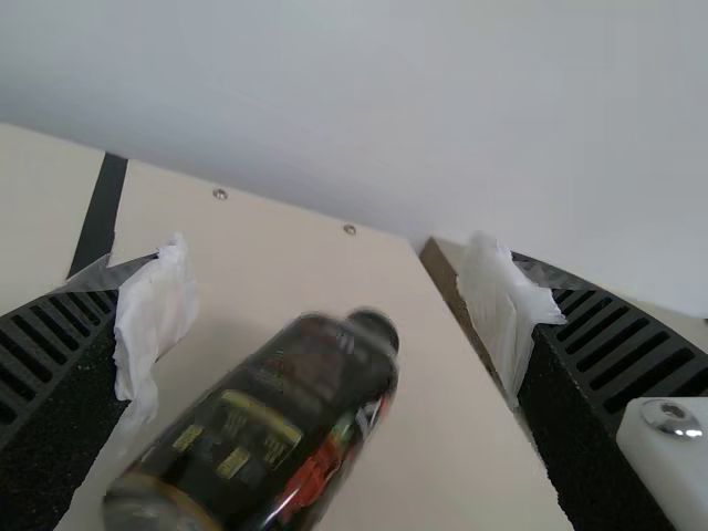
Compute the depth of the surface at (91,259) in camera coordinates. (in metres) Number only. 0.252
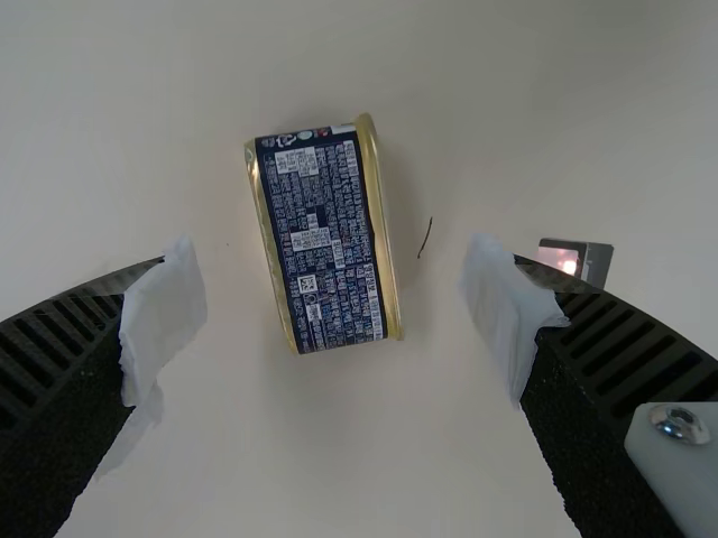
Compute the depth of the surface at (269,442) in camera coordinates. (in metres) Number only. 0.251
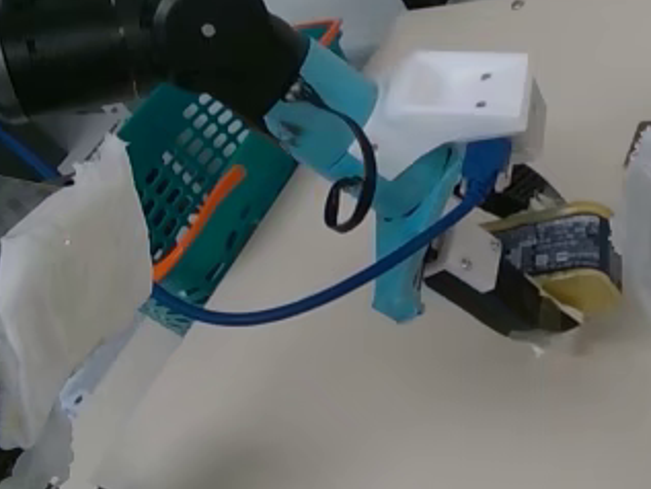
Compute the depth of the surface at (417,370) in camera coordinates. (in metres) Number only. 0.583
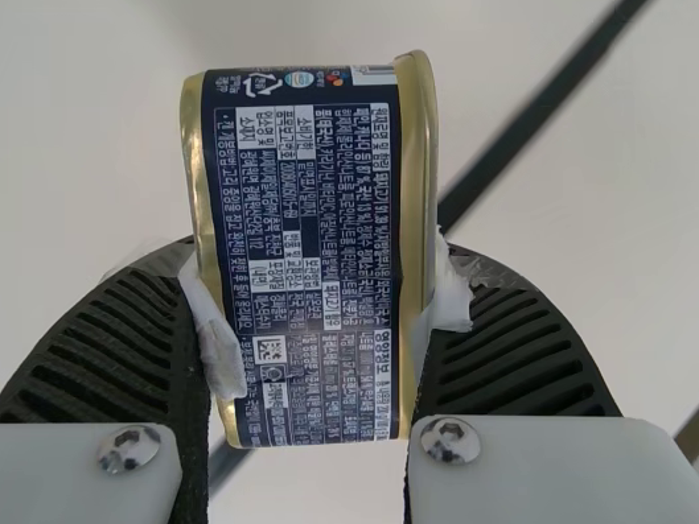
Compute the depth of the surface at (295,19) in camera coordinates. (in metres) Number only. 0.225
